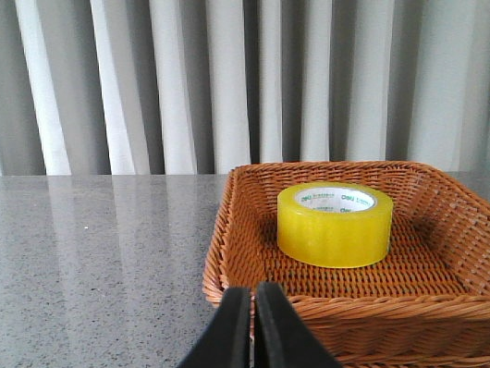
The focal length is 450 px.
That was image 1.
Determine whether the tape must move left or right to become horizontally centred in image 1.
left
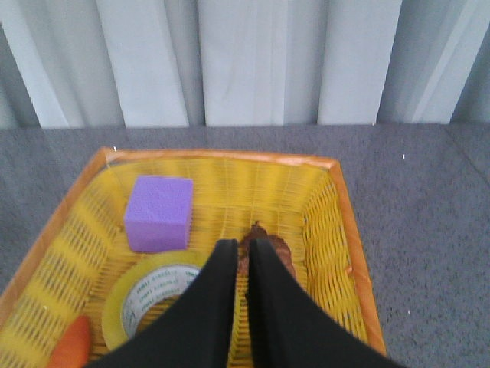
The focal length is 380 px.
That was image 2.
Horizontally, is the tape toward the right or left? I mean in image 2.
left
